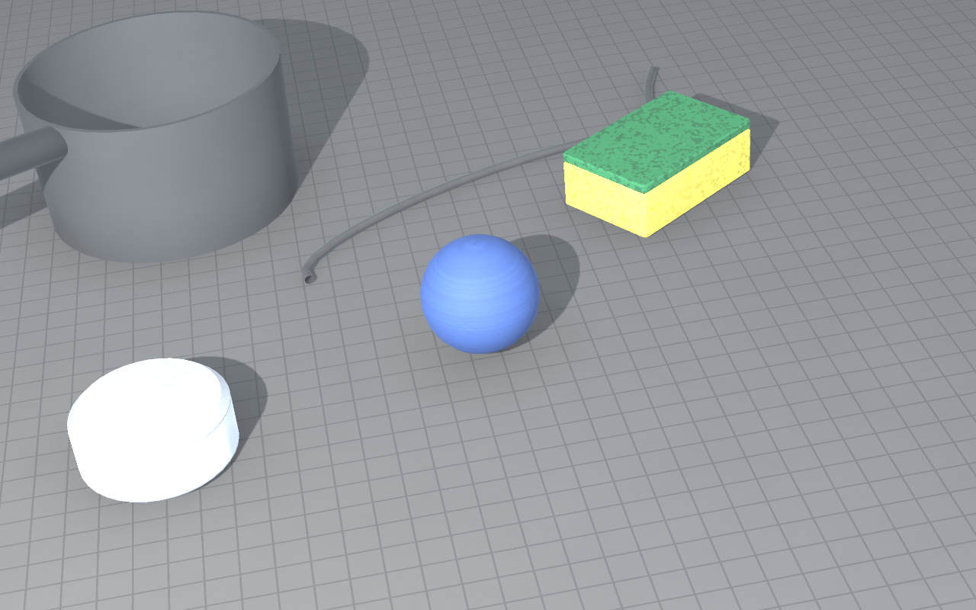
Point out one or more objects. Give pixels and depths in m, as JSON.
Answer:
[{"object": "can", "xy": [153, 430], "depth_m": 0.821}, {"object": "sponge", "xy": [656, 162], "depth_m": 0.993}]

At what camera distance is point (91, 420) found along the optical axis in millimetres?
832

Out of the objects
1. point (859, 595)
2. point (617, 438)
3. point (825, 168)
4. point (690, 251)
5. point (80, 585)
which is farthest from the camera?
point (825, 168)

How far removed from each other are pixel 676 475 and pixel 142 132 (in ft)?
1.263

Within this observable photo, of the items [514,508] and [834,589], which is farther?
[514,508]

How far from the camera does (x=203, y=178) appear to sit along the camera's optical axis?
3.259ft

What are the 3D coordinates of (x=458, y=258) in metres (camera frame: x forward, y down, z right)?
(0.876, -0.025, -0.016)

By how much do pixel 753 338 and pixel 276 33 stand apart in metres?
0.548

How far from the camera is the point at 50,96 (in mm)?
1075

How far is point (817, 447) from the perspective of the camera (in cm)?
82.2

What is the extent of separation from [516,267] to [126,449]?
22.8cm

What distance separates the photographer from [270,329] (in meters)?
0.947

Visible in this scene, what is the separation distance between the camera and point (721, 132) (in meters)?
1.017

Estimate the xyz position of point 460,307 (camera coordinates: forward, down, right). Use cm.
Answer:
(87.0, 0.1, -1.5)

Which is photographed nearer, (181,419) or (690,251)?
(181,419)

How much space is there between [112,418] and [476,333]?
19.7 cm

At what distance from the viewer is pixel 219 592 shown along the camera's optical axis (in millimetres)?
771

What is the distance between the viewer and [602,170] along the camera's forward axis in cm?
99.2
